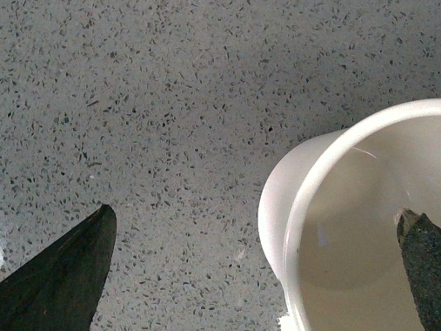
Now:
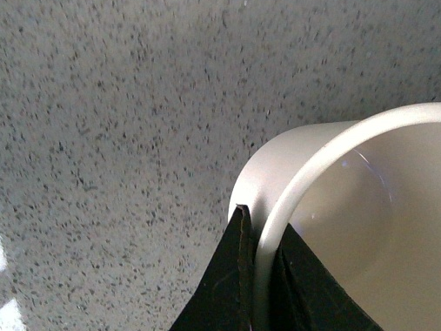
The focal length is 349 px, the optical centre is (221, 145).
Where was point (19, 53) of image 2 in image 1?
[31, 17]
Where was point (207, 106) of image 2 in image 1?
[224, 84]
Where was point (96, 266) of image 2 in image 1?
hidden
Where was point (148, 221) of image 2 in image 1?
[153, 203]
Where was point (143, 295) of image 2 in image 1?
[141, 284]
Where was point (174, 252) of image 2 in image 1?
[178, 238]
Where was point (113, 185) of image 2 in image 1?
[118, 161]
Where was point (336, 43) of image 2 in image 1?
[365, 28]
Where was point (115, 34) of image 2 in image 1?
[132, 3]
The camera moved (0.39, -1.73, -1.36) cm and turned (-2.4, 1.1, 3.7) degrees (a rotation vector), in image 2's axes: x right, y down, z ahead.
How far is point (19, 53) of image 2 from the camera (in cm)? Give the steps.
Same point in image 1: (31, 17)
Lens distortion: small
With the camera's turn undone = (31, 17) rotated by (2.4, -1.1, -3.7) degrees = (11, 12)
Parallax in y = 12 - 53 = -41 px
Pixels from centre = 12 - 145 = -133 px
Depth = (focal length * move down - pixels from centre * move ahead) / parallax = (349 * (-1.73) - (-133) * (-1.36)) / (-41) = (-603.77 - 180.88) / (-41) = -784.65 / (-41) = 19.1 cm
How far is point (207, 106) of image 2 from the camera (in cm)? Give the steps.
Same point in image 1: (224, 84)
Lens distortion: small
With the camera's turn undone = (224, 84) rotated by (2.4, -1.1, -3.7) degrees = (213, 69)
Parallax in y = 69 - 106 = -37 px
Pixels from centre = 69 - 145 = -76 px
Depth = (focal length * move down - pixels from centre * move ahead) / parallax = (349 * (-1.73) - (-76) * (-1.36)) / (-37) = (-603.77 - 103.36) / (-37) = -707.13 / (-37) = 19.1 cm
